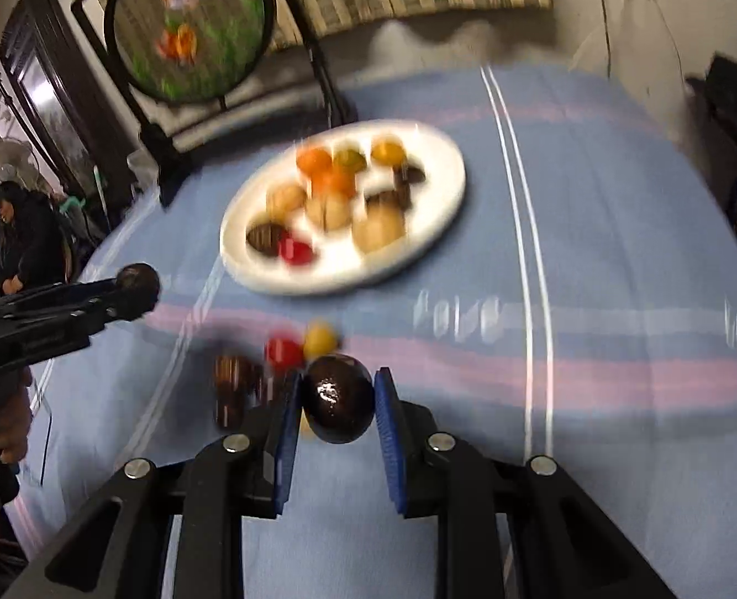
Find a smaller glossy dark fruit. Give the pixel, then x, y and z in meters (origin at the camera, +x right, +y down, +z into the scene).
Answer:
(340, 399), at (-0.010, 0.035, 0.114)

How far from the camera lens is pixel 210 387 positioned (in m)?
0.258

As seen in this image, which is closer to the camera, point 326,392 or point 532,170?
point 326,392

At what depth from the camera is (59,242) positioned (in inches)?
50.72

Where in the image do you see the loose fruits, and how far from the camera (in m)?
(290, 355), 0.235 m

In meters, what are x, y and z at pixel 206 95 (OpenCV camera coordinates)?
(-0.247, -0.321, 0.416)

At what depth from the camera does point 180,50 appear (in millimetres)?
347

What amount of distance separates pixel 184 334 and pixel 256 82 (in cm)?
108.5

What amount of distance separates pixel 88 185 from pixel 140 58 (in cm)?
148.8

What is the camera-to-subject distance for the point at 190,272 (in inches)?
14.25

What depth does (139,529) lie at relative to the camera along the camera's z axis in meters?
0.043

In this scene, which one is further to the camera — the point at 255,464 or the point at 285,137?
the point at 285,137

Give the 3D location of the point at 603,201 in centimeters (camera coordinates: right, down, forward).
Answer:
(20.9, -8.3, 23.8)

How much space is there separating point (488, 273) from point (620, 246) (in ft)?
0.382

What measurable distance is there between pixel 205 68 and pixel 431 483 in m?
0.558

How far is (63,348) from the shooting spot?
11.7cm

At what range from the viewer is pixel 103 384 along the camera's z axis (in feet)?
0.955

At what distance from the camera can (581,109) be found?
32.0cm

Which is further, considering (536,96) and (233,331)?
(536,96)
